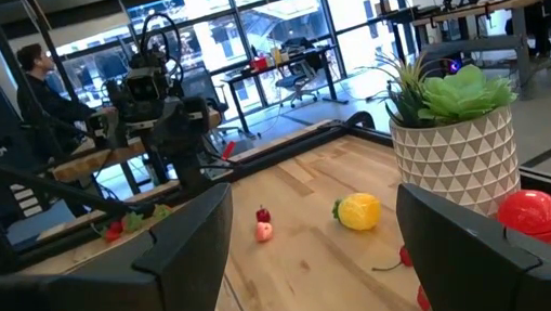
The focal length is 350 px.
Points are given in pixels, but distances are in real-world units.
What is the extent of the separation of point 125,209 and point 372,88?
3643mm

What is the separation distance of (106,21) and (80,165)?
115.65 inches

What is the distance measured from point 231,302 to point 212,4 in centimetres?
432.5

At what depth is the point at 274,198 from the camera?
2.045 ft

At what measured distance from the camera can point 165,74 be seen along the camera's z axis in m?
0.594

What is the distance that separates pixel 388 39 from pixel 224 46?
2.155 metres

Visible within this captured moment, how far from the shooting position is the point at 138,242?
0.231 feet

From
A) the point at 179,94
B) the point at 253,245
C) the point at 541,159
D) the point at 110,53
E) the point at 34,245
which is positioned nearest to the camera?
the point at 253,245

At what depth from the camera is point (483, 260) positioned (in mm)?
68

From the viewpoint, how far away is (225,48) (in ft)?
14.173

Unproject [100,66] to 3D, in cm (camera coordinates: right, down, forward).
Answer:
(-197.8, -100.7, 402.3)

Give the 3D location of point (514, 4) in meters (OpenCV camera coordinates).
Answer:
(1.653, -1.037, 2.292)

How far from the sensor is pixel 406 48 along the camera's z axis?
376.0 cm

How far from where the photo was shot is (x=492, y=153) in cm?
35.7

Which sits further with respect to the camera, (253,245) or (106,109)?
(106,109)

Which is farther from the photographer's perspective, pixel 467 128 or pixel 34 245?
pixel 34 245

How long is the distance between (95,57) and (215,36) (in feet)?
4.505

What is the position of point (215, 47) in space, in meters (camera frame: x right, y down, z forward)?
(-0.723, -1.327, 4.298)

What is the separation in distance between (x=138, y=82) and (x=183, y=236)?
1.754 feet

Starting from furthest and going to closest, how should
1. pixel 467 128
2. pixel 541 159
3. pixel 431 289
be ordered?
pixel 541 159
pixel 467 128
pixel 431 289

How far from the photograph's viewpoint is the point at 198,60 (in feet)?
14.075

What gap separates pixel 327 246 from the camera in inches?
17.52

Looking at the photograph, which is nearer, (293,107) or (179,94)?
(179,94)
